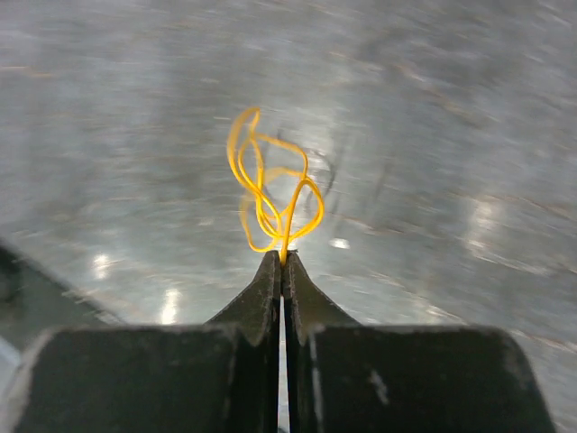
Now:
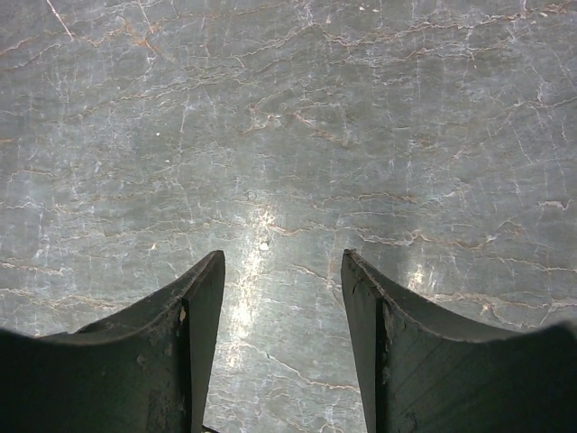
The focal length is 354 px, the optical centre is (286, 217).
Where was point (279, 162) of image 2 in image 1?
[369, 136]
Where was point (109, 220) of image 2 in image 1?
[155, 184]
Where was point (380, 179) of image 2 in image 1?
[518, 176]
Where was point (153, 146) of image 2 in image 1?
[204, 96]
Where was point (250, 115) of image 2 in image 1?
[333, 61]
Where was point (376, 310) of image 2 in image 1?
on the gripper
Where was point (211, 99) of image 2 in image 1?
[279, 34]
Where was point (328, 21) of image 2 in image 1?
out of view
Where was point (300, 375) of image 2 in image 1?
hidden
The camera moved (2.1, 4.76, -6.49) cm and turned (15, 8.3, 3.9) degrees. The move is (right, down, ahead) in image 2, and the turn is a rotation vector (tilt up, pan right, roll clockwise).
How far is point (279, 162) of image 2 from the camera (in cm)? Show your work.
Match in image 1: (369, 136)
Lens distortion: small
Without the rotation = (369, 136) rotated by (-15, -8.3, -3.9) degrees = (312, 227)
Disparity in y = 227 − 162 = 65 px
Pixels from centre = 227 − 217 = 10 px
Depth = (focal length × move down − pixels from centre × move ahead) ÷ disparity = (354 × 4.76 − 10 × (-6.49)) ÷ 65 = (1685.04 − (-64.9)) ÷ 65 = 1749.94 ÷ 65 = 26.9 cm
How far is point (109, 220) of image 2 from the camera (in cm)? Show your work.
Match in image 1: (155, 184)
Lens distortion: small
Without the rotation = (155, 184) rotated by (-15, -8.3, -3.9) degrees = (92, 290)
Disparity in y = 290 − 220 = 70 px
Pixels from centre = 290 − 217 = 73 px
Depth = (focal length × move down − pixels from centre × move ahead) ÷ disparity = (354 × 4.76 − 73 × (-6.49)) ÷ 70 = (1685.04 − (-473.77)) ÷ 70 = 2158.81 ÷ 70 = 30.8 cm
